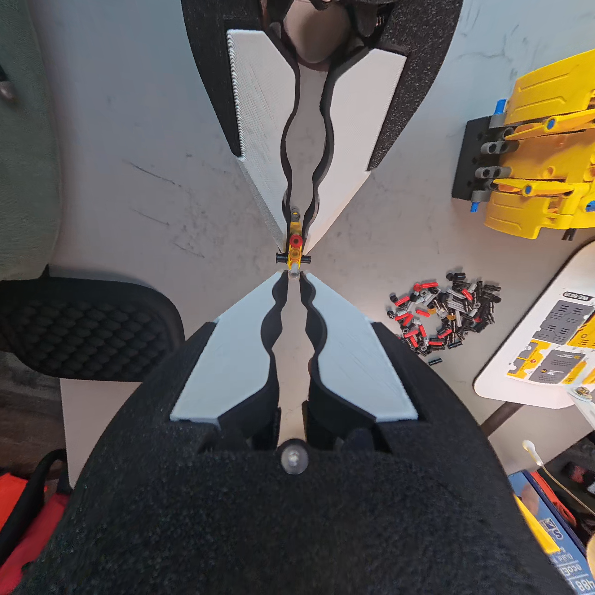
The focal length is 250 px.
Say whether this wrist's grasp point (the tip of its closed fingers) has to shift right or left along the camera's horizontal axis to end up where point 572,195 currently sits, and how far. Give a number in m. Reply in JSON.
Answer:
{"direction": "right", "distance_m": 0.148}

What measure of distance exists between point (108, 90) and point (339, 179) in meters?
0.196

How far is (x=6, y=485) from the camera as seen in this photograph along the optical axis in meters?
1.548

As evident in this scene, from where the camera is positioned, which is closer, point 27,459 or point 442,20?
point 442,20

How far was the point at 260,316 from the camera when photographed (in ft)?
0.321

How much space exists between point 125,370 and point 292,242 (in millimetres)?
265

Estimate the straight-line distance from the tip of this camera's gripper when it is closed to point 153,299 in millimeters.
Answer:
179

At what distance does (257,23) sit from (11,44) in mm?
184

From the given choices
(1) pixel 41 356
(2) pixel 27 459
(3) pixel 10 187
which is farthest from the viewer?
(2) pixel 27 459

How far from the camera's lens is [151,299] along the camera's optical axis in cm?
25.2

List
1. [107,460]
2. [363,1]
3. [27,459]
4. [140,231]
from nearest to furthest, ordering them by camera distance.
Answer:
1. [107,460]
2. [363,1]
3. [140,231]
4. [27,459]

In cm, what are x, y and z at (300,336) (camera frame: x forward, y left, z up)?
(29.4, -0.3, -4.6)

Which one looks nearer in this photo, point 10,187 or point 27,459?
point 10,187

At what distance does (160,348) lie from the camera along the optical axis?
0.274 metres

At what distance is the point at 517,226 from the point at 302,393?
28.5cm

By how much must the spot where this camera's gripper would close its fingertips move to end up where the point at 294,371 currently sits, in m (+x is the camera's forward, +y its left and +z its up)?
(0.167, 0.004, -0.109)

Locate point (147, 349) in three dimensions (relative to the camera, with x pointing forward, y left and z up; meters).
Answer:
(0.273, 0.164, -0.057)

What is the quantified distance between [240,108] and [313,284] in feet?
0.259

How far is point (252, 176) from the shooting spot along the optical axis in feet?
0.395

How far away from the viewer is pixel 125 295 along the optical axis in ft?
0.808

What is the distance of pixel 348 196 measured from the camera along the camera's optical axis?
129mm

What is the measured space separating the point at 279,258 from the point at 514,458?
544 mm

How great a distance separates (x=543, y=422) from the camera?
14.80 inches

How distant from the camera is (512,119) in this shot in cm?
16.0

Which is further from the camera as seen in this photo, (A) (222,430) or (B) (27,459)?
(B) (27,459)

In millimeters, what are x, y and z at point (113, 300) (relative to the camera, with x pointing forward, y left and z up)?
(245, 180, -3)

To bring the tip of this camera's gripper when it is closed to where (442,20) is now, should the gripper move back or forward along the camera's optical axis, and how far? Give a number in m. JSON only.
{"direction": "back", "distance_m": 0.068}
